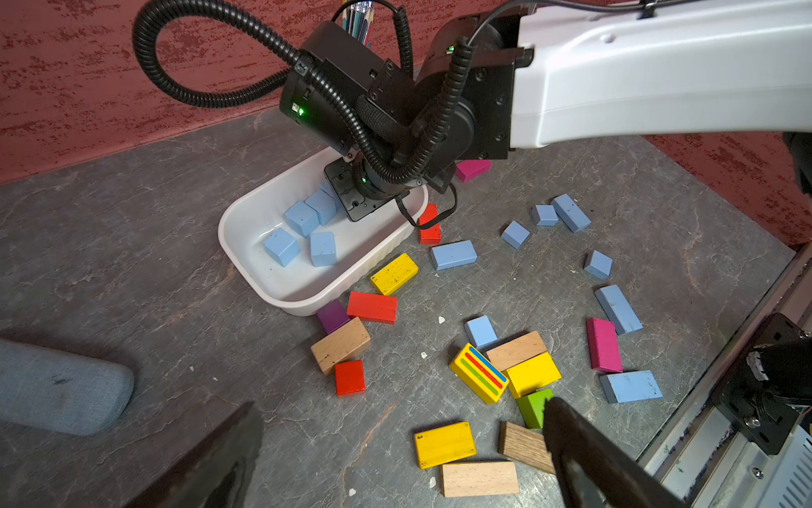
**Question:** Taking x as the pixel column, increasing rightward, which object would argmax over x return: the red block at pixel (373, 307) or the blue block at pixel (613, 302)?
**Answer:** The blue block.

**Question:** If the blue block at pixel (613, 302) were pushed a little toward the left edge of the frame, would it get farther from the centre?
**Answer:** No.

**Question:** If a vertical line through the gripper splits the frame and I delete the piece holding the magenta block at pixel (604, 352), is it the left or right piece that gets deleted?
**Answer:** Right.

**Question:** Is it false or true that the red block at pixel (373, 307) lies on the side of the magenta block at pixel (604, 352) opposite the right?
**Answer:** True.

